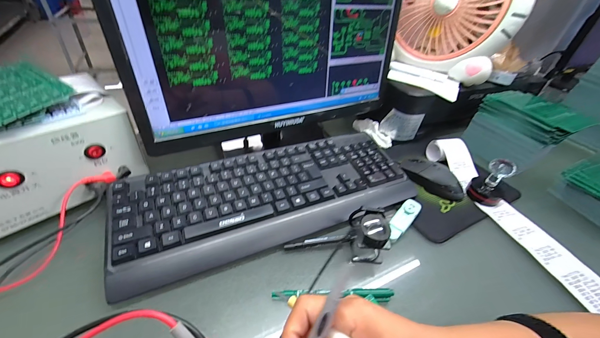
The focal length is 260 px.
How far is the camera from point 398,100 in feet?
1.651

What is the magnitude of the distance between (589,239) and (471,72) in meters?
0.350

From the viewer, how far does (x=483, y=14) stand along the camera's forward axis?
0.457 meters

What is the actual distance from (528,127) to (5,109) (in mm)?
740

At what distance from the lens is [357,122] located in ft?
1.874

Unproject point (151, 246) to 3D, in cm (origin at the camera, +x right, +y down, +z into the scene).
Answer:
(-16.9, 8.8, 28.9)

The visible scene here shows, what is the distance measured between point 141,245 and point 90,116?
0.170 meters

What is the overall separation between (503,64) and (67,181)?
812 millimetres

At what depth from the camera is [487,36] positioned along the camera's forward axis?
0.463 meters

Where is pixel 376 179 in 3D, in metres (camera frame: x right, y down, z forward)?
(0.123, 0.018, 0.412)

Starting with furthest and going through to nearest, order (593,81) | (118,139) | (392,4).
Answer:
(593,81) > (392,4) > (118,139)

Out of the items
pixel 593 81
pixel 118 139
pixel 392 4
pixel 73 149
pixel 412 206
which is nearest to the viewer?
pixel 73 149

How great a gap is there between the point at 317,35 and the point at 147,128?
0.281m

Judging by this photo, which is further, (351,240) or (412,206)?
(412,206)

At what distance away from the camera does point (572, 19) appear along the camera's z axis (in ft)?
4.216

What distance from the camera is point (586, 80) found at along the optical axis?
59.8cm

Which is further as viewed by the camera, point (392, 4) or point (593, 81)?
point (593, 81)

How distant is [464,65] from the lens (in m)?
0.493

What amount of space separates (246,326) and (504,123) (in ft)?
1.820

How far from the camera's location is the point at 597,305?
0.308 metres

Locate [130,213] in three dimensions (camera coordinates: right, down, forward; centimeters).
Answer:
(-20.7, 5.5, 31.2)

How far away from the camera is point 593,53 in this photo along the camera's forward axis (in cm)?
70.7
